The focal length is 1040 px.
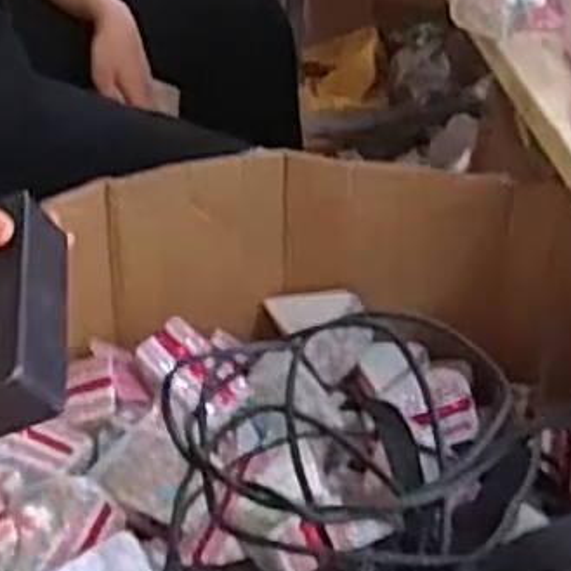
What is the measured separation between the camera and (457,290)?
88.4cm

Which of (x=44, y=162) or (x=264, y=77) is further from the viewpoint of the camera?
(x=264, y=77)

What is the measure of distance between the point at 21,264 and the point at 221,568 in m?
0.26

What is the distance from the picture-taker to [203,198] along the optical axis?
821mm

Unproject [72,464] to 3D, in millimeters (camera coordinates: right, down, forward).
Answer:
(-150, 124, 755)

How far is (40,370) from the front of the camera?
55.7 centimetres

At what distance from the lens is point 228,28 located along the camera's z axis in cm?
136.4

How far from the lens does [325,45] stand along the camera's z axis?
6.302 ft

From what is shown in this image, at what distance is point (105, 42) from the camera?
3.639 ft

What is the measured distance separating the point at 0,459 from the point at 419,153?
115.0 centimetres

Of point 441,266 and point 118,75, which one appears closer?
point 441,266

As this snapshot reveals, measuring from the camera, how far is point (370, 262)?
0.88 m

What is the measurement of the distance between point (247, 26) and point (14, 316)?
0.88 m

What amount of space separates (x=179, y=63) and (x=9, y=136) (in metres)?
0.43

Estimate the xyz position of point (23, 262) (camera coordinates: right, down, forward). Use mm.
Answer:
(-144, -13, 580)

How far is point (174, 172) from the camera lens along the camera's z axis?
0.80 metres

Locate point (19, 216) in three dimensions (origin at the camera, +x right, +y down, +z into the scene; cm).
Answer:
(-15.0, -4.0, 59.6)

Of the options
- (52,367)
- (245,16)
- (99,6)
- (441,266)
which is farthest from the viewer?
(245,16)

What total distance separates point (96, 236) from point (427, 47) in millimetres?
1220

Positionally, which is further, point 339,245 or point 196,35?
point 196,35

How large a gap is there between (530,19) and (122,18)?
47.8cm

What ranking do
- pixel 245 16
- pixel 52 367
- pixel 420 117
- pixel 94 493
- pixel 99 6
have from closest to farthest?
pixel 52 367
pixel 94 493
pixel 99 6
pixel 245 16
pixel 420 117

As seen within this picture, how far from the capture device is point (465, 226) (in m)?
0.83
